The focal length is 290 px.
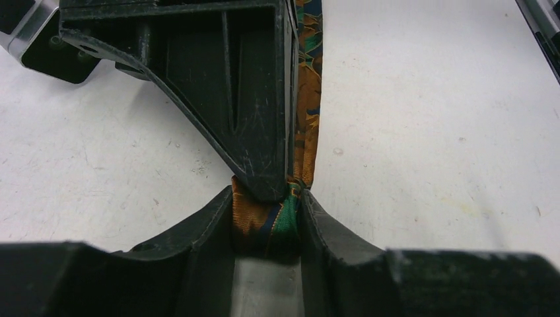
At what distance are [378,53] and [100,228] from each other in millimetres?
229

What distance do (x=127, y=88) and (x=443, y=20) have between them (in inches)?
11.23

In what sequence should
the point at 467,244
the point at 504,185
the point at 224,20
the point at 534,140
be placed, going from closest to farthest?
the point at 224,20 < the point at 467,244 < the point at 504,185 < the point at 534,140

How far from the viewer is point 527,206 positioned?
0.542 feet

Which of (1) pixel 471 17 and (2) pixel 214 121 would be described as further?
(1) pixel 471 17

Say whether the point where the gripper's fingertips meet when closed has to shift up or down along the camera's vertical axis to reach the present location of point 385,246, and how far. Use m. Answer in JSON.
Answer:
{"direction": "down", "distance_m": 0.026}

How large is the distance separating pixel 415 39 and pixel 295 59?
15.7cm

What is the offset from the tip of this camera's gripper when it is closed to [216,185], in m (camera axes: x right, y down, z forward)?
(-0.029, -0.004, 0.007)

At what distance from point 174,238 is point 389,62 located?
0.21m

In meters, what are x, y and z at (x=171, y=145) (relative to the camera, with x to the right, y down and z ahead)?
(-0.063, -0.010, 0.168)

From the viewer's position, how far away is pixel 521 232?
156 millimetres

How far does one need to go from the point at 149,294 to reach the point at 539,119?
270 millimetres

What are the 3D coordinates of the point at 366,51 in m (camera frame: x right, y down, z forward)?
(0.072, -0.091, 0.234)

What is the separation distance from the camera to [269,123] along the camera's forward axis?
11.8 centimetres

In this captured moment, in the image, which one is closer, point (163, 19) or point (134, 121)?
point (163, 19)

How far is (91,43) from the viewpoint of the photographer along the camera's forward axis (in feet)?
0.40

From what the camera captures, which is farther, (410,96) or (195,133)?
(410,96)

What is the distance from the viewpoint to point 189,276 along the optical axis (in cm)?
6.7

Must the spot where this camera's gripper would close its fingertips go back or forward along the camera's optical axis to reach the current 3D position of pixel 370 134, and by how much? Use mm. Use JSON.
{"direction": "forward", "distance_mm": 36}

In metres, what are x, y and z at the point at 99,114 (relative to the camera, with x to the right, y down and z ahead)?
(-0.112, -0.030, 0.177)

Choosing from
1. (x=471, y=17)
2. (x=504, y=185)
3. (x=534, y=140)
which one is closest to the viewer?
(x=504, y=185)

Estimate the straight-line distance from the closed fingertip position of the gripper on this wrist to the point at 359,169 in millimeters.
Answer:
59

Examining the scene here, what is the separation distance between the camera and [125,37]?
5.03 inches

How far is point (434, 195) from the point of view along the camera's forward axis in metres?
0.16

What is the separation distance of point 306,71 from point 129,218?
5.87 inches

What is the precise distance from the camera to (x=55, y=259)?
3.3 centimetres

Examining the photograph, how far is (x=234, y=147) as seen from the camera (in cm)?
12.1
